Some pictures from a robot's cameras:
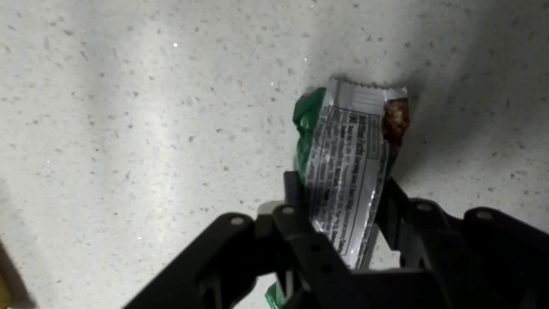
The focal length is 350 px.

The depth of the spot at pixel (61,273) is 0.218 metres.
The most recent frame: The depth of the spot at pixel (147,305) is 0.084 metres.
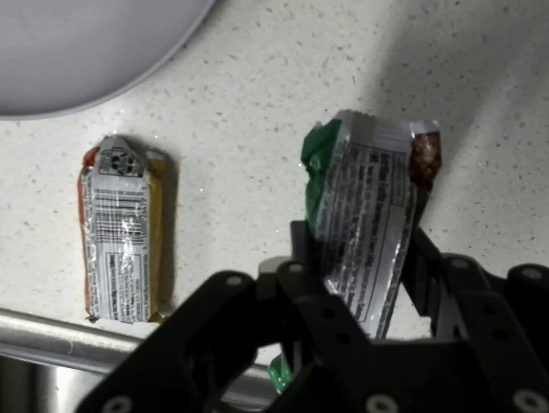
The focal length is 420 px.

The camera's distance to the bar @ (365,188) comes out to 0.139 metres.
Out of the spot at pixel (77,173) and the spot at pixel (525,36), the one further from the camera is the spot at pixel (77,173).
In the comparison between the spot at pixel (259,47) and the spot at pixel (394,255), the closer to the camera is the spot at pixel (394,255).
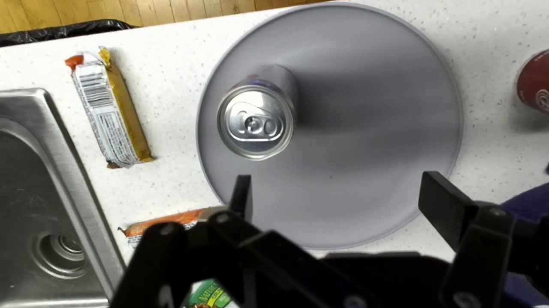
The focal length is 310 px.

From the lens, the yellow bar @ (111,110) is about 0.307 metres away.
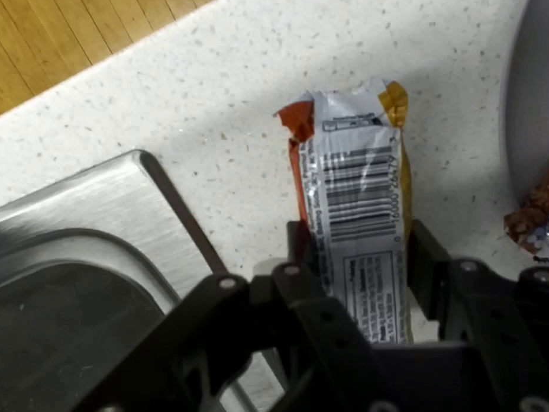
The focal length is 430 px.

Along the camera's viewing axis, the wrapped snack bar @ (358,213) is 0.149 metres out.
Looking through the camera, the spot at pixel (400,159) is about 0.146 metres away.
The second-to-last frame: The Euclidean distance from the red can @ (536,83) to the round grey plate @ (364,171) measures 0.165 metres.
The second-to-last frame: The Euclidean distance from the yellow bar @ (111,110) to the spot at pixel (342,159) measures 0.237 metres.
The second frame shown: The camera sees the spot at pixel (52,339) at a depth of 0.295 metres.
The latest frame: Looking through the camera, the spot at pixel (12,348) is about 0.275 metres away.
